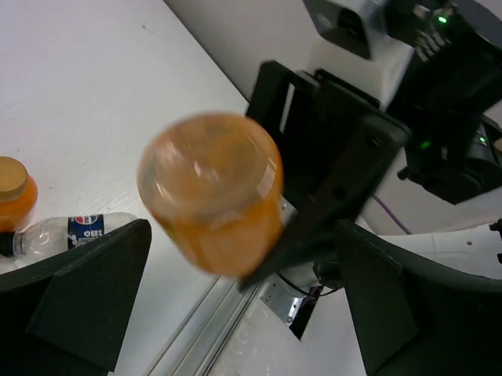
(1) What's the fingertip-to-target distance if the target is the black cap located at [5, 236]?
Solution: 33.5 centimetres
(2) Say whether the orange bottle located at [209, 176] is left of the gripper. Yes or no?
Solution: yes
